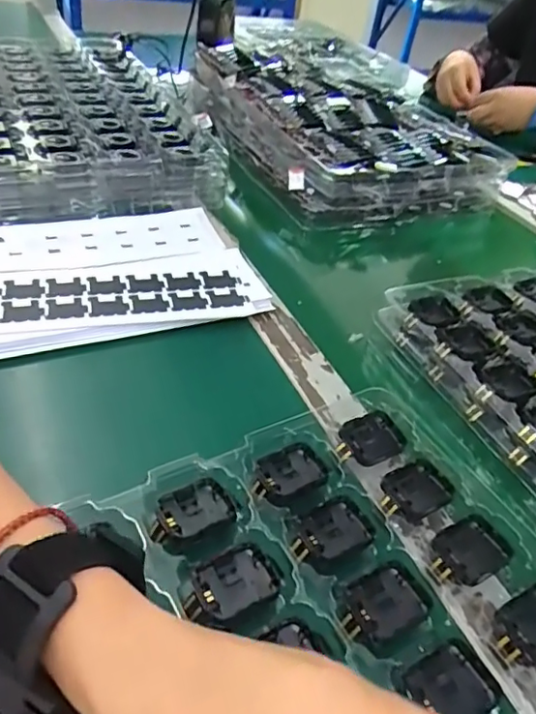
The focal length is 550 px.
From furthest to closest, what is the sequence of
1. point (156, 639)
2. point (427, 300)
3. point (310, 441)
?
point (427, 300), point (310, 441), point (156, 639)

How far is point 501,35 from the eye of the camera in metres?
1.20

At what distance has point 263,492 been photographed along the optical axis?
327 millimetres

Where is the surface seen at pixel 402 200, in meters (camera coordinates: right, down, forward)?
(0.167, -0.195, 0.688)

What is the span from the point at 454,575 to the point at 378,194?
47.2cm

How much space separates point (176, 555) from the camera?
28.6 centimetres

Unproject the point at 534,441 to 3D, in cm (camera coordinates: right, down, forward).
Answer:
(18.2, 5.8, 37.6)

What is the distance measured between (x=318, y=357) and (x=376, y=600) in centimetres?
21.0

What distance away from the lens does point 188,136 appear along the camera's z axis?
2.227 feet

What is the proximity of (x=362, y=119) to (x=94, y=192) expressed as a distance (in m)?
0.42

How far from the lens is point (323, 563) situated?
295 millimetres

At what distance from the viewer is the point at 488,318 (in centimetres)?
48.6

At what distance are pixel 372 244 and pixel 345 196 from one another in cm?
9.0

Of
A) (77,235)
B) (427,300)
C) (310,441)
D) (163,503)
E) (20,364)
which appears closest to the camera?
(163,503)

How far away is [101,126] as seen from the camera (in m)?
0.65

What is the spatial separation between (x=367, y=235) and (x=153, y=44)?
75.8cm

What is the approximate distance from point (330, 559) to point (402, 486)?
0.253 feet

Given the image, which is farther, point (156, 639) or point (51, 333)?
point (51, 333)

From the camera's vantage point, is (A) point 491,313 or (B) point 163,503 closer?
(B) point 163,503

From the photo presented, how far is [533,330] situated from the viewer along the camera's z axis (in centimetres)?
48.3

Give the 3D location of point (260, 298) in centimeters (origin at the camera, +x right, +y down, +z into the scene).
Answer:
(-0.7, -5.4, 50.4)

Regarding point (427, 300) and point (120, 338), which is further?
point (427, 300)

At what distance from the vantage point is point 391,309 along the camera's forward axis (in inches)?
19.20
